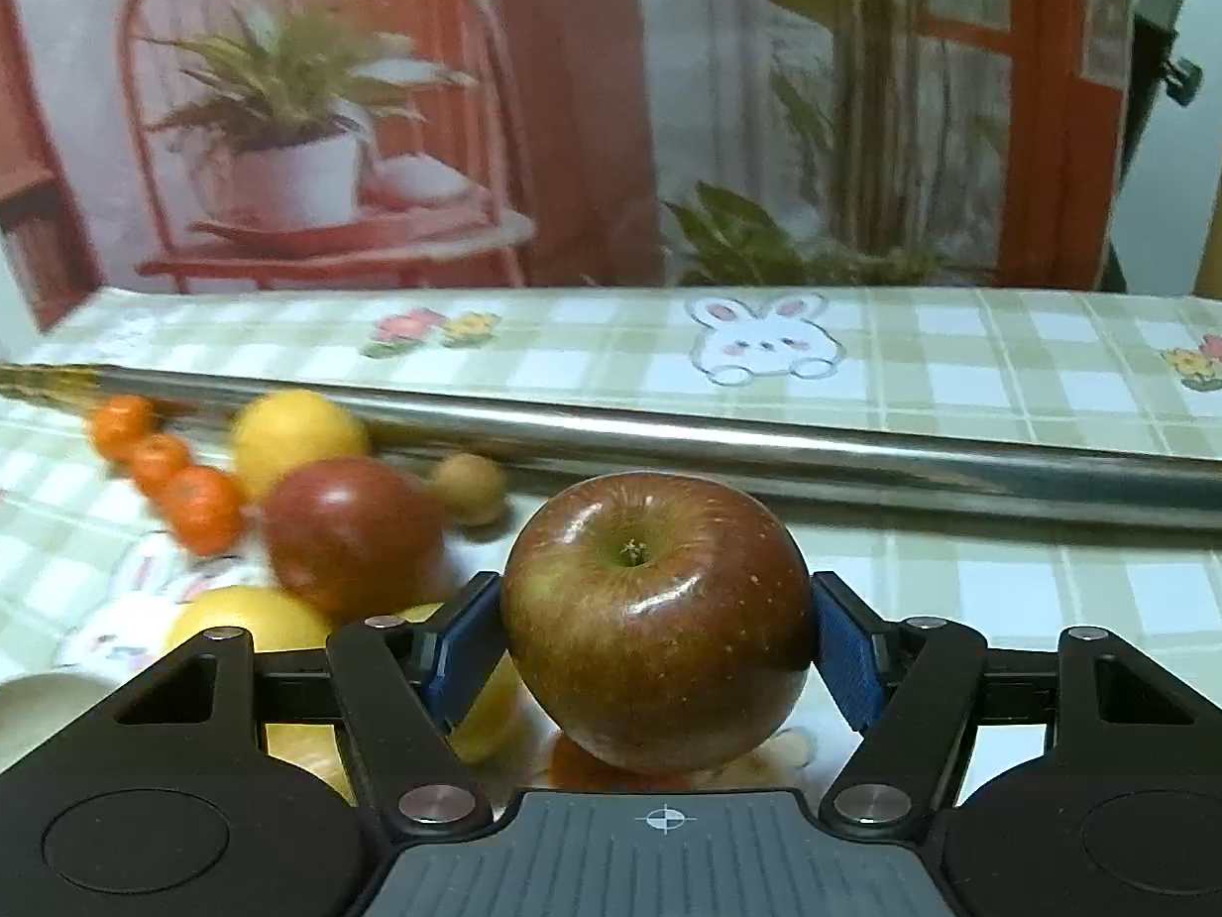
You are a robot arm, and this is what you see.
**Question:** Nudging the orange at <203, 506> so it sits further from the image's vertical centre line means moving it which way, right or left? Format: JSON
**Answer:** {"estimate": "left"}

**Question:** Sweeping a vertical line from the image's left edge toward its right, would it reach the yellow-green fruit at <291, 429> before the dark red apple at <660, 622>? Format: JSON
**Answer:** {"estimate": "yes"}

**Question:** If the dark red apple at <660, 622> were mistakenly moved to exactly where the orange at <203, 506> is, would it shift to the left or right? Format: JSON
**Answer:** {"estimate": "left"}

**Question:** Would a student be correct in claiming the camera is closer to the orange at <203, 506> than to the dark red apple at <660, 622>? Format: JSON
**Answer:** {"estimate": "no"}

